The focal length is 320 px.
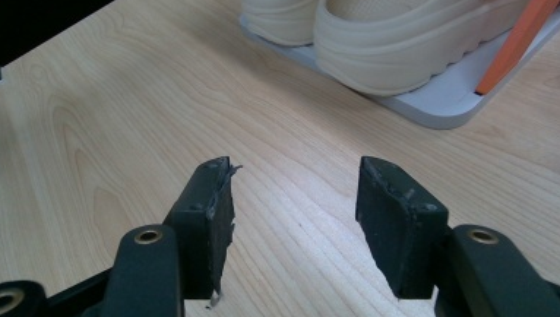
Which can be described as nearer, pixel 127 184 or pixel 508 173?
pixel 508 173

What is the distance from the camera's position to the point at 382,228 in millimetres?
86

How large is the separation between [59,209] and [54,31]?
1.158 feet

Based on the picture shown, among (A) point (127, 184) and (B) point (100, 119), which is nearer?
(A) point (127, 184)

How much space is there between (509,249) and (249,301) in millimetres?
139

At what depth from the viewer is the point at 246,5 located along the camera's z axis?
265 mm

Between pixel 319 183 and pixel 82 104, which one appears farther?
pixel 82 104

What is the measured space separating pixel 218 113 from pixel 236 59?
71mm

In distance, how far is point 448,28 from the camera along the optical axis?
0.642ft

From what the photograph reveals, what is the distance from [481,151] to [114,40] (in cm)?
40.7

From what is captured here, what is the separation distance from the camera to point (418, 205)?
7.4cm

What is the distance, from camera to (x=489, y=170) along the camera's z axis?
188 millimetres

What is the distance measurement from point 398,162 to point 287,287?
10.3 centimetres

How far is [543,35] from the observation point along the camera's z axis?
223 mm

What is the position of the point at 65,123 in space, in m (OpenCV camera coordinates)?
(-0.216, -0.035, 0.311)

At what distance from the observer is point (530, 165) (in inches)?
7.24

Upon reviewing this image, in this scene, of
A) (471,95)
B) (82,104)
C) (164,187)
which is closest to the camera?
(471,95)

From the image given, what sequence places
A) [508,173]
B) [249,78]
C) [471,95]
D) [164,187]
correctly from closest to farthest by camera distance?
[508,173] → [471,95] → [164,187] → [249,78]

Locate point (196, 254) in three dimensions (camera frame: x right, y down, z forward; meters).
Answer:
(-0.019, 0.022, 0.073)

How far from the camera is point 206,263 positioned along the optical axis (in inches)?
2.88

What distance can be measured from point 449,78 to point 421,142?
5.2 centimetres

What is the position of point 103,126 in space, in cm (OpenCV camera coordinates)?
(-16.7, -3.0, 29.3)

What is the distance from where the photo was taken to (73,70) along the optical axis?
36.9 cm
